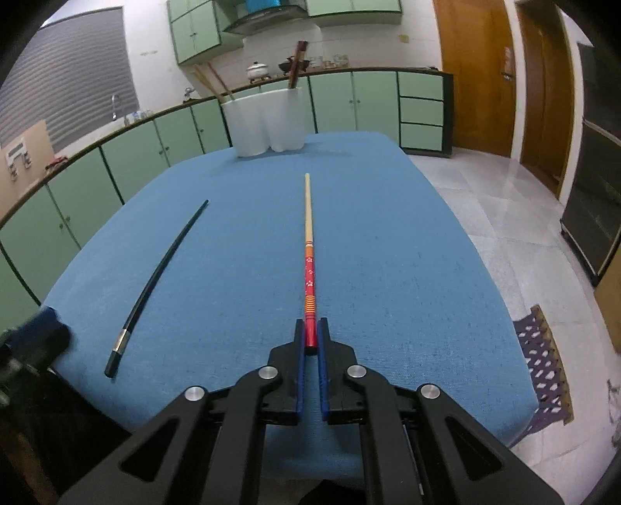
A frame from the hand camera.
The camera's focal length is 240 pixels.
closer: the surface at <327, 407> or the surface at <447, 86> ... the surface at <327, 407>
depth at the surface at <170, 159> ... 1.48 metres
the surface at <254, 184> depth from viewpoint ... 0.31 metres
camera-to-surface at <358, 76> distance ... 1.44 metres
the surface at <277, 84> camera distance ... 1.65 metres
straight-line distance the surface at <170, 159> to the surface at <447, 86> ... 2.26 metres
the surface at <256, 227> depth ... 0.22 metres
